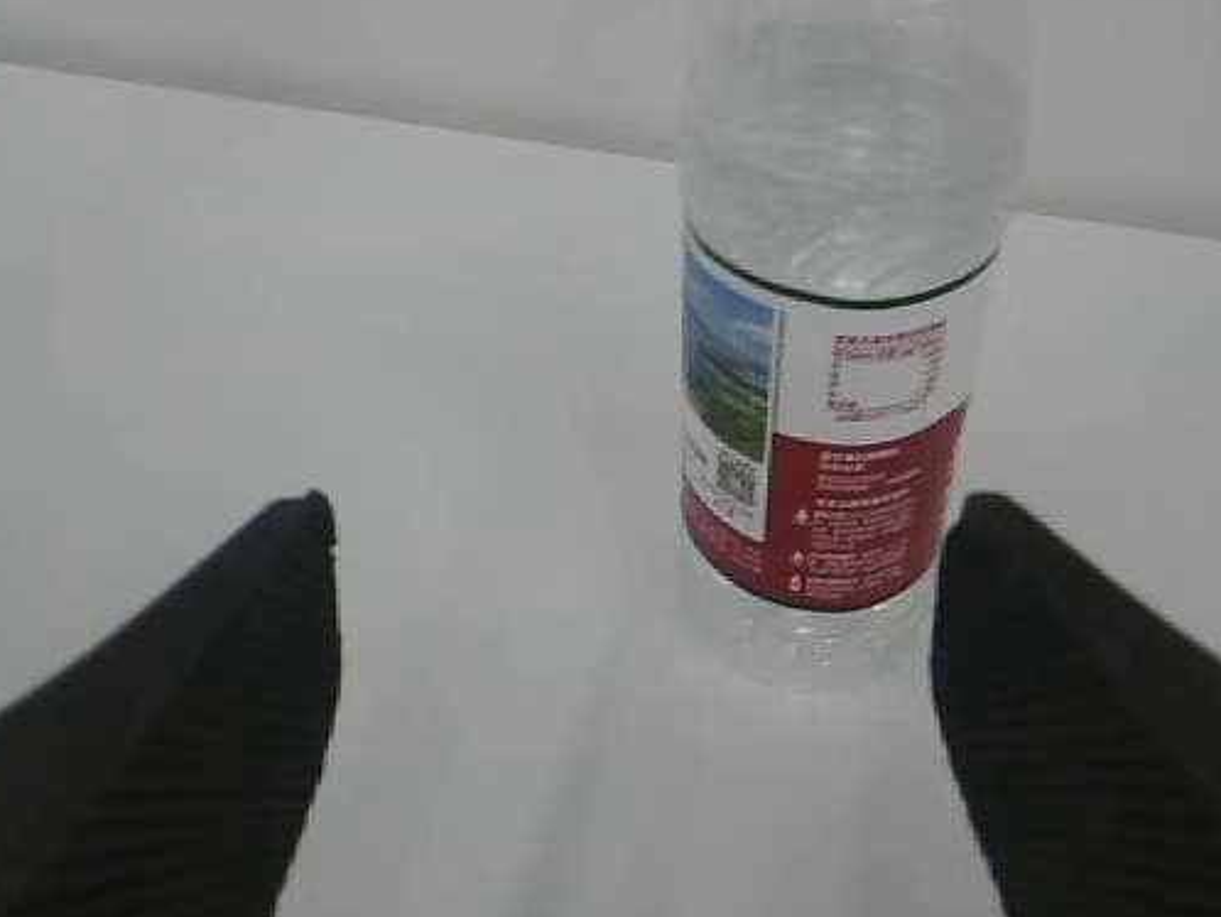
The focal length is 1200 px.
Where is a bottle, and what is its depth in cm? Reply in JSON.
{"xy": [849, 131], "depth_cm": 20.6}
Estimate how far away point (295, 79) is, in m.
0.536
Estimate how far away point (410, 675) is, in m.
0.301
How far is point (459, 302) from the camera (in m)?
0.419
